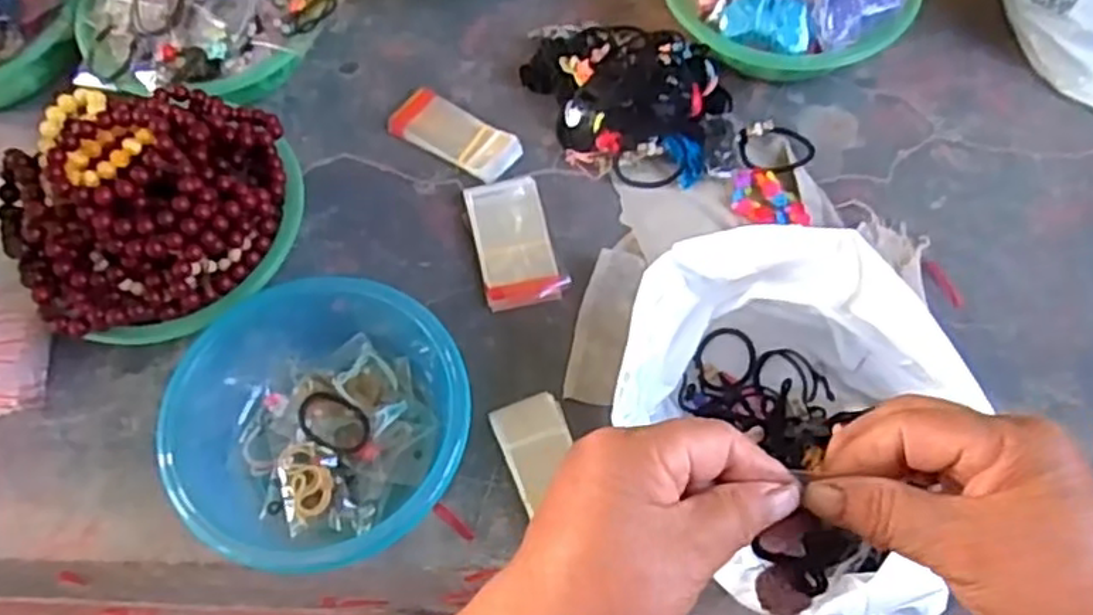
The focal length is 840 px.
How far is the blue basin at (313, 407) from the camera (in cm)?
65.1
